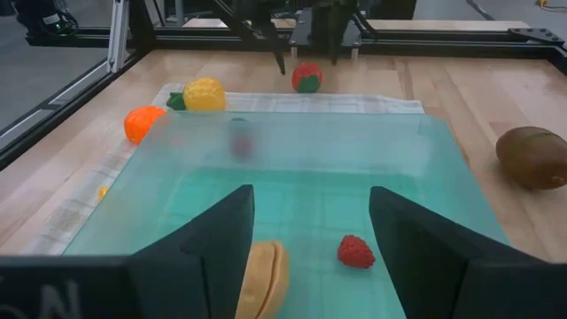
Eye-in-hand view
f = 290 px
What's the z-distance of the small red berry at [355, 252] from the camera?
approximately 21.1 cm

depth from camera for the spot at [231, 115]
approximately 27.5 cm

Checking: how far is the spot at [309, 236] from the small red berry at [355, 252]?
approximately 4.7 cm

In this picture, how far from the camera is the spot at [484, 100]?
approximately 39.0 cm

Please estimate how far the spot at [261, 39] lies from the spot at [38, 215].
approximately 42.6 cm

Work out how far the spot at [299, 44] is from the camera's viewpoint.
approximately 50.5 cm

Is the spot at [38, 215] or is the spot at [261, 39] the farther one from the camera?
the spot at [261, 39]

I'd like to know the distance between the spot at [299, 44] and the spot at [231, 115].
approximately 29.1 cm

